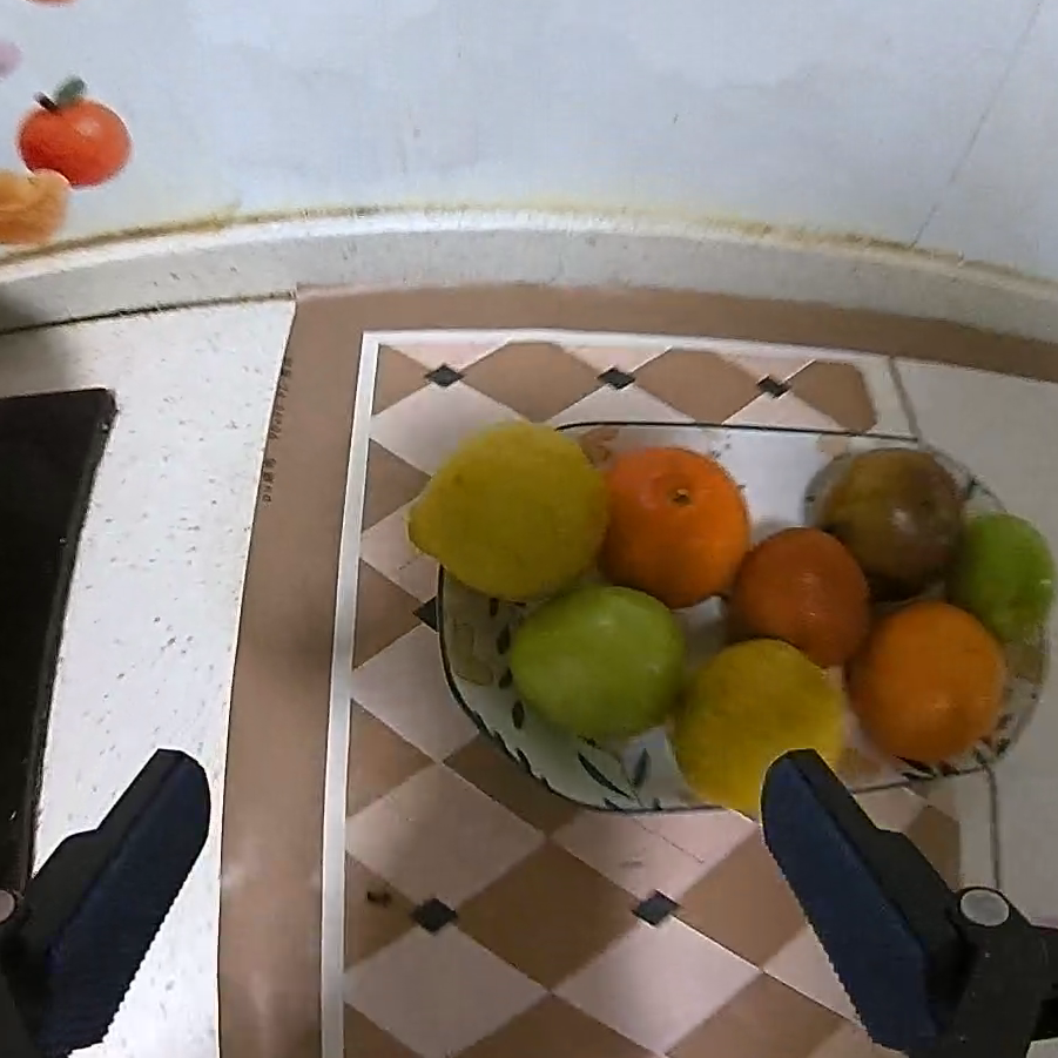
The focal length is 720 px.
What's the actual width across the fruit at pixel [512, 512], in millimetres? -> 59mm
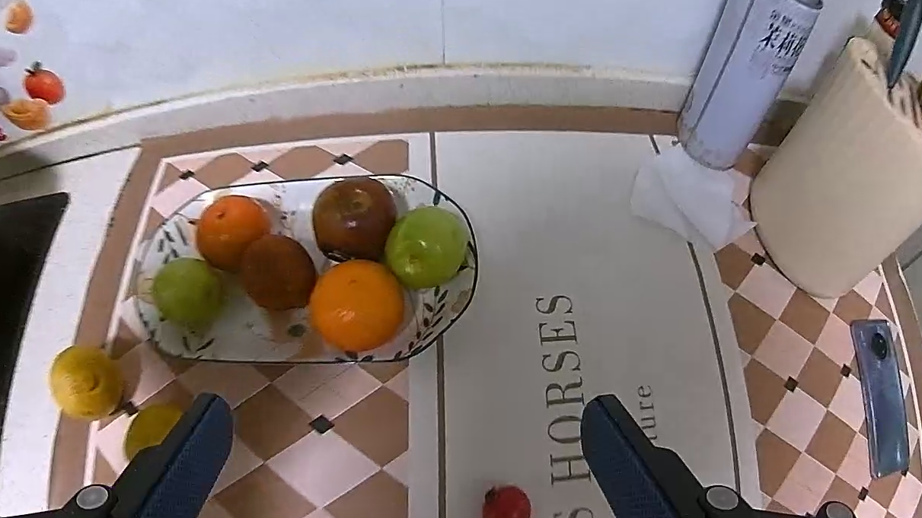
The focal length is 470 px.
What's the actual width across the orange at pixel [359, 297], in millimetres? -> 62mm
